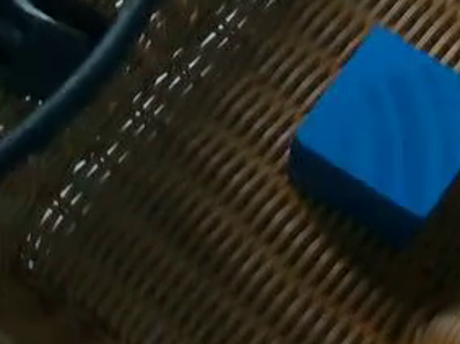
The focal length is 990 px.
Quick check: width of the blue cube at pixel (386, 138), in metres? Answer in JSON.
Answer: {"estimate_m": 0.050}
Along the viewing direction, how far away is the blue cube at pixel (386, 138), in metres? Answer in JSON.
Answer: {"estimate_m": 0.324}
